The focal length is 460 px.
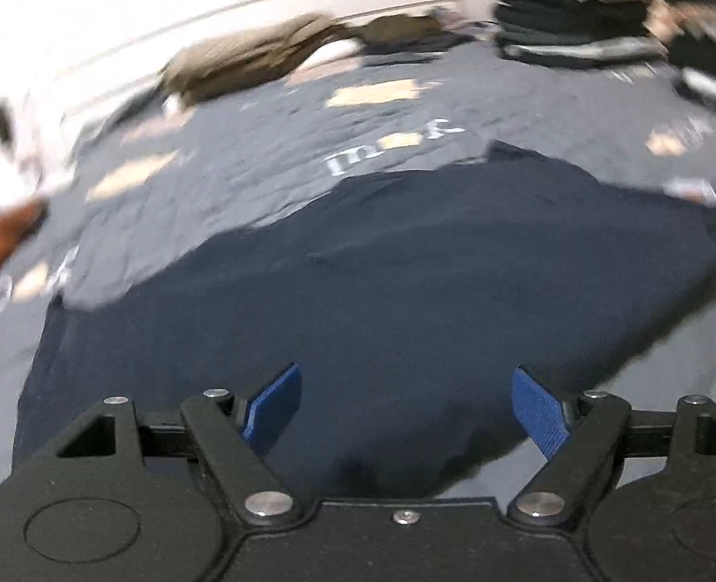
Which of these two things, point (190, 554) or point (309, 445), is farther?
point (309, 445)

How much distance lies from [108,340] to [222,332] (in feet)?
0.331

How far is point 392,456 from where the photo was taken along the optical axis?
198mm

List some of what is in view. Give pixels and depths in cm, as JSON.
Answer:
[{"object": "navy garment", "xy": [394, 283], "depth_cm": 30.9}]

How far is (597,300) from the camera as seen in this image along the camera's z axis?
9.73 inches

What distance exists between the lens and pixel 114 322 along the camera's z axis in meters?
0.338

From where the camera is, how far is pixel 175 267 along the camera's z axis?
398 mm

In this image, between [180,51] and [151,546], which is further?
[180,51]

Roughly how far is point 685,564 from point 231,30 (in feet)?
6.123

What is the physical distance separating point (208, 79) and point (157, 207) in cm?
92.8

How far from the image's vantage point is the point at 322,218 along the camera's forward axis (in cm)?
41.6

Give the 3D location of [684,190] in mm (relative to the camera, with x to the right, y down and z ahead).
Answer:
(307, -91, 353)

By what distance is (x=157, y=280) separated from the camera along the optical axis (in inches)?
15.16

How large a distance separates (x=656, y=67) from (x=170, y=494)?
3.381 feet

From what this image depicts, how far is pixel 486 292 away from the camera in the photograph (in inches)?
11.08

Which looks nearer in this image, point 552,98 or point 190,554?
point 190,554

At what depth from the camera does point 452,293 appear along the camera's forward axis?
288 mm

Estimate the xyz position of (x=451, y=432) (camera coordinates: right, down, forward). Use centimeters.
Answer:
(4.1, 6.4, 20.0)
